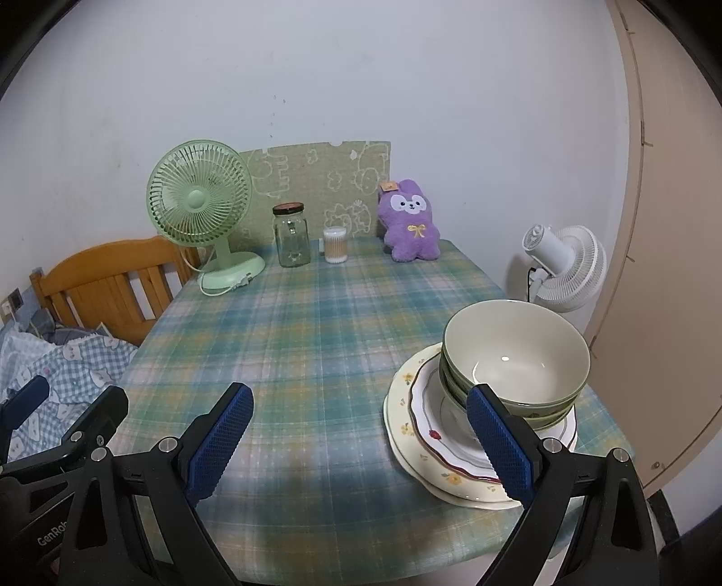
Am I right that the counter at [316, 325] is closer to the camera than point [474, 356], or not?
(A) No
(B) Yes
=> A
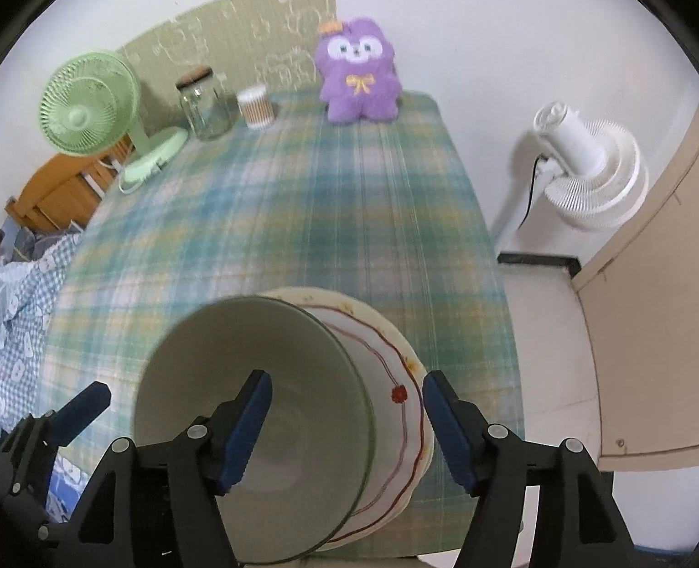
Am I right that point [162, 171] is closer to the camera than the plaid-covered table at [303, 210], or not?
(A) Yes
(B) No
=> B
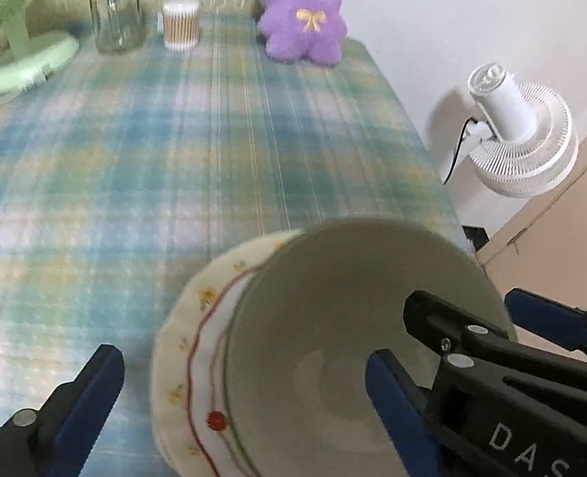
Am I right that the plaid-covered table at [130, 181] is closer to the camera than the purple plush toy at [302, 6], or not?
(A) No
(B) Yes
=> B
